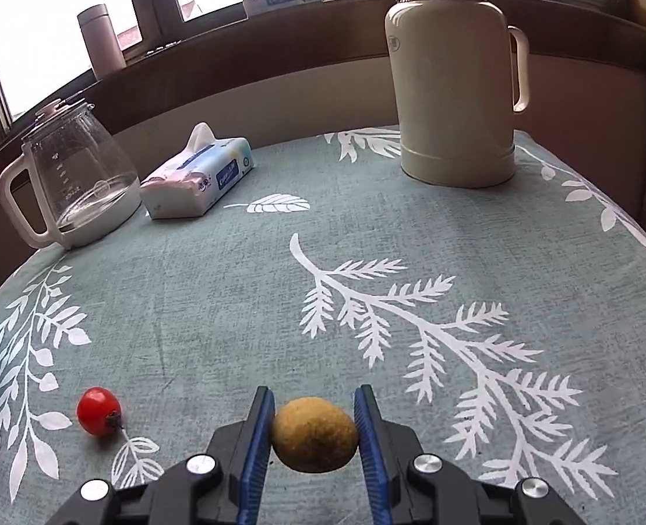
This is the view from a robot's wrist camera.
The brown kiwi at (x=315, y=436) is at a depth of 9.5 cm.
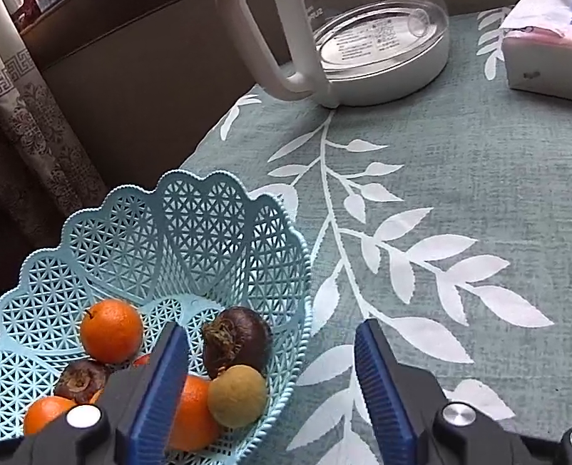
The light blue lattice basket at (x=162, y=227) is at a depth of 28.4 cm.
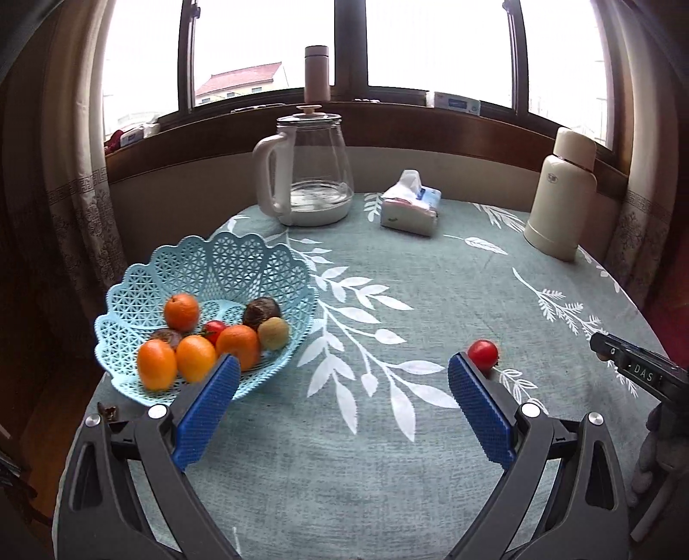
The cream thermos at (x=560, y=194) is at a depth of 33.3 cm.
